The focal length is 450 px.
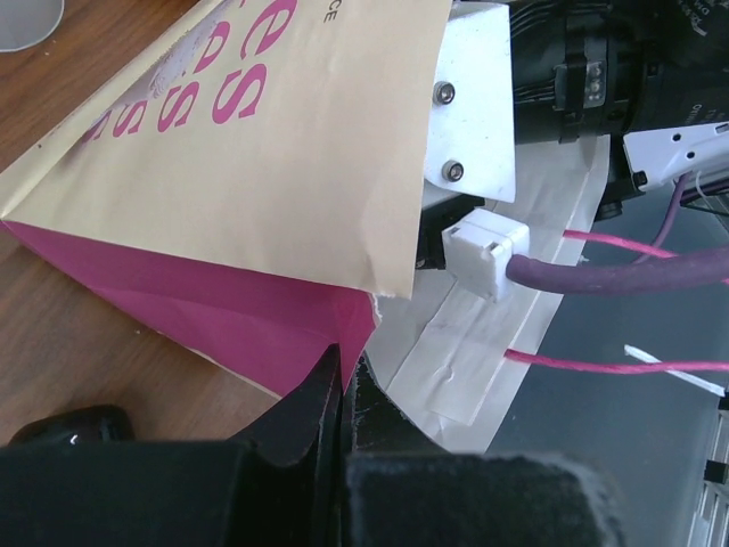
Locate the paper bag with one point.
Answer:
[262, 171]

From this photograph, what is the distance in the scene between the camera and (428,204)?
0.390 ft

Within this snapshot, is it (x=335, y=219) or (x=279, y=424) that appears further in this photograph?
(x=335, y=219)

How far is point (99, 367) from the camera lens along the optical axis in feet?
1.036

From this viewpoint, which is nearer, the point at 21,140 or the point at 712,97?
the point at 712,97

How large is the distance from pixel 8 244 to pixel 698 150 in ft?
1.728

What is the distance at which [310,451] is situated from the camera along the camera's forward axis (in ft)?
0.210

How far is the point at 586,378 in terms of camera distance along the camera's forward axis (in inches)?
21.12

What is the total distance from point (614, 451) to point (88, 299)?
1.913 feet

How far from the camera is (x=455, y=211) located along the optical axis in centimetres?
12.6

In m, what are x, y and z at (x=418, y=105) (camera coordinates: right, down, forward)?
(0.010, -0.038, 0.097)

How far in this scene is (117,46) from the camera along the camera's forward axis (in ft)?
1.158

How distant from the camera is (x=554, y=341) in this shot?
52.4cm

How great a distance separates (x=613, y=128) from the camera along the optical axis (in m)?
0.175

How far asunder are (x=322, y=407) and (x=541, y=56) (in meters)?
0.145

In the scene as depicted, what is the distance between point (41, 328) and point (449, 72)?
0.327 meters

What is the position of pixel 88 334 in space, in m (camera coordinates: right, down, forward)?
(-0.203, 0.041, 0.315)

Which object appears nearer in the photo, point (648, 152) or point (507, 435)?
point (648, 152)
